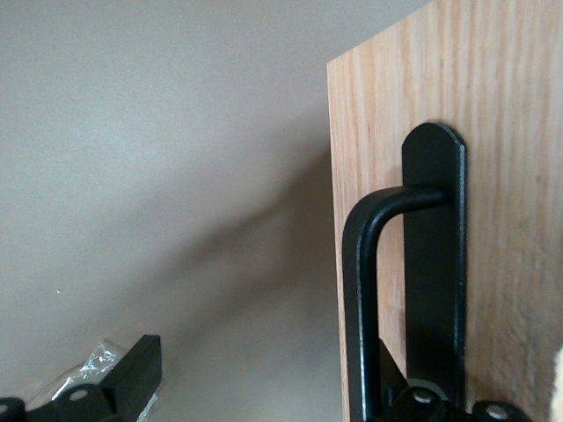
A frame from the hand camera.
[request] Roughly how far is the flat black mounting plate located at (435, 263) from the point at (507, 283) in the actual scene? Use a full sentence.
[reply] The distance of the flat black mounting plate located at (435, 263) from the point at (507, 283) is about 2.4 cm.
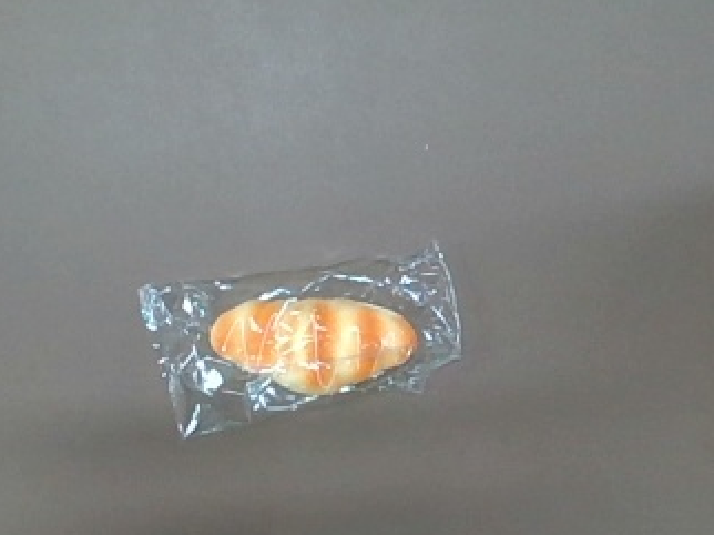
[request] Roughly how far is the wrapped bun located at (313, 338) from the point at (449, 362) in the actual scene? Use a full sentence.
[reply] The distance of the wrapped bun located at (313, 338) from the point at (449, 362) is about 9.5 cm.
